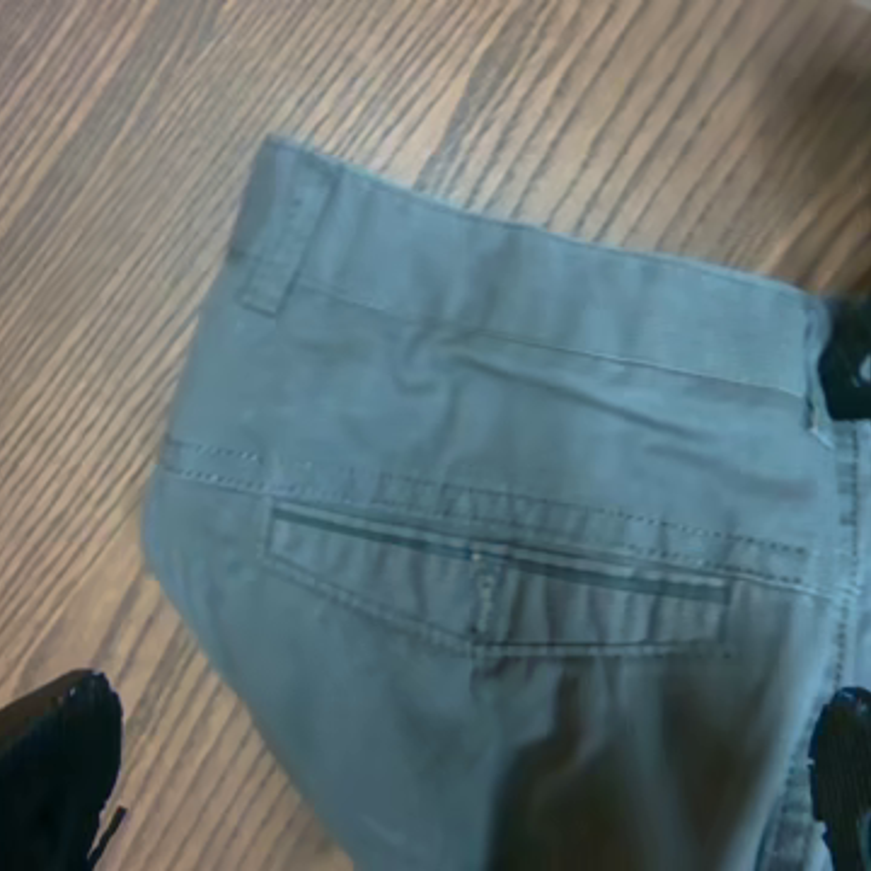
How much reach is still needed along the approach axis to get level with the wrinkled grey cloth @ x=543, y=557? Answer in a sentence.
The forward distance from the fingertips along the approach axis to the wrinkled grey cloth @ x=543, y=557 is 5.9 in.

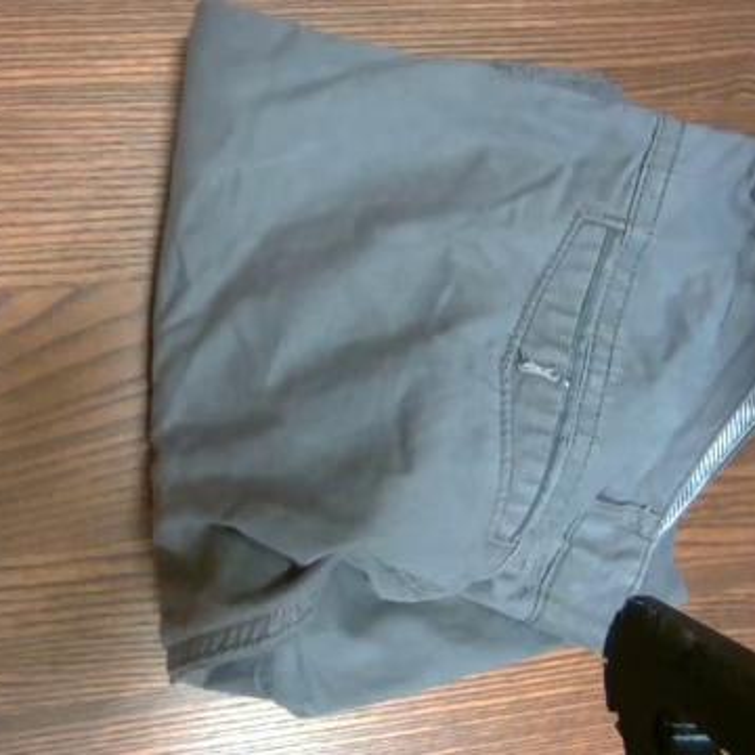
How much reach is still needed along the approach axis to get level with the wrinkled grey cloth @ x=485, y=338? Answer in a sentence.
The forward distance from the fingertips along the approach axis to the wrinkled grey cloth @ x=485, y=338 is 7.6 in.

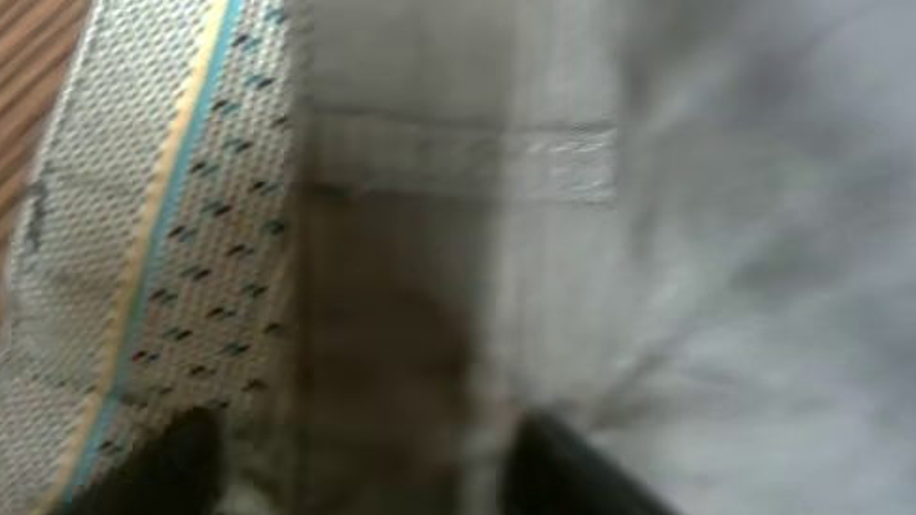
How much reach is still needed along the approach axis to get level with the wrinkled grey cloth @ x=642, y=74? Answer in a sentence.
The forward distance from the fingertips along the approach axis to the wrinkled grey cloth @ x=642, y=74 is 1.0 in.

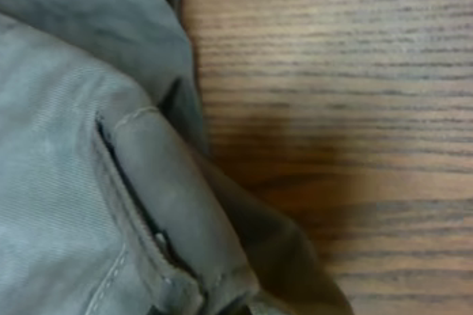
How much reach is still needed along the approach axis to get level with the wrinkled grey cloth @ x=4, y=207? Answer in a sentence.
The forward distance from the fingertips along the approach axis to the wrinkled grey cloth @ x=4, y=207 is 3.0 in.

